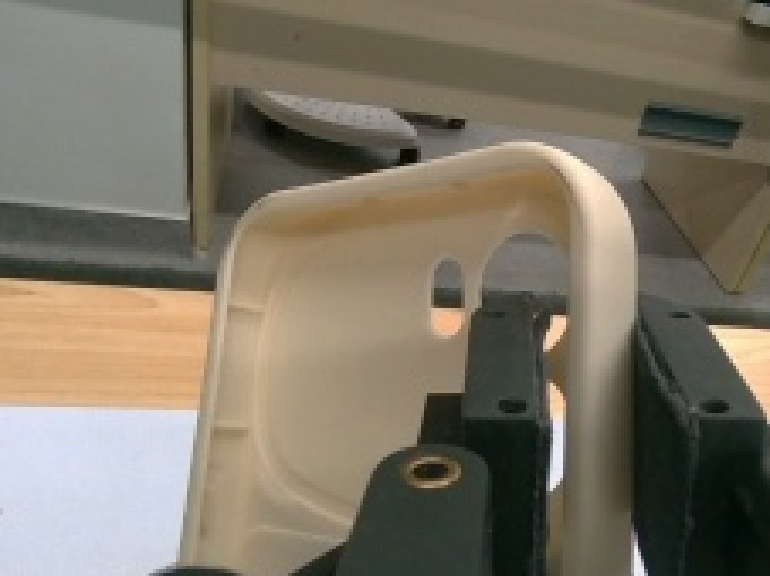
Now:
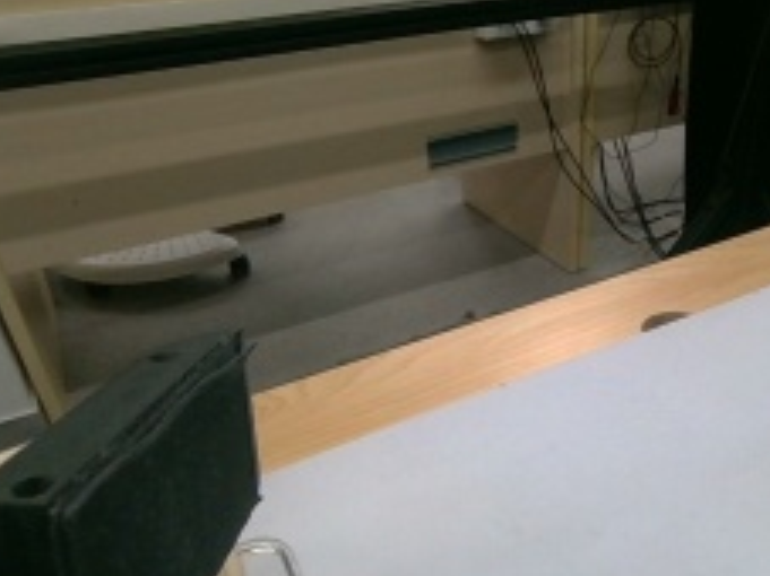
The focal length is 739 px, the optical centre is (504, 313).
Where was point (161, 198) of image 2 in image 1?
[375, 63]
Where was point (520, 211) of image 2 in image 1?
[699, 210]
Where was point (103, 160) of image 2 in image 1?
[338, 6]
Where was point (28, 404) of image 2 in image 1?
[182, 211]
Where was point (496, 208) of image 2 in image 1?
[674, 198]
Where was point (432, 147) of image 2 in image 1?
[649, 113]
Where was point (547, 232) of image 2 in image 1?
[719, 242]
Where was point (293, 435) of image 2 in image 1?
hidden
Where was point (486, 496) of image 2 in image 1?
hidden
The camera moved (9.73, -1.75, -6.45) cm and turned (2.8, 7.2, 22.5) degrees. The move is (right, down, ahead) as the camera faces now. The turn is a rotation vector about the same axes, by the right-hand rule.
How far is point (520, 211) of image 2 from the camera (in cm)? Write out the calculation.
Match in image 1: (699, 210)
Lens distortion: small
Without the rotation = (699, 210) rotated by (-2.8, -7.2, -22.5) degrees = (558, 200)
Shift in x = 558 - 520 = 38 px
Pixels from centre = 558 - 504 = 54 px
Depth = (focal length * move right - pixels from centre * move ahead) / shift = (739 * 9.73 - 54 * (-6.45)) / 38 = (7190.47 - (-348.3)) / 38 = 7538.77 / 38 = 198.4 cm
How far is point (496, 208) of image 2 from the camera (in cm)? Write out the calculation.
Match in image 1: (674, 198)
Lens distortion: small
Without the rotation = (674, 198) rotated by (-2.8, -7.2, -22.5) degrees = (532, 198)
Shift in x = 532 - 496 = 36 px
Pixels from centre = 532 - 504 = 28 px
Depth = (focal length * move right - pixels from centre * move ahead) / shift = (739 * 9.73 - 28 * (-6.45)) / 36 = (7190.47 - (-180.6)) / 36 = 7371.07 / 36 = 204.8 cm
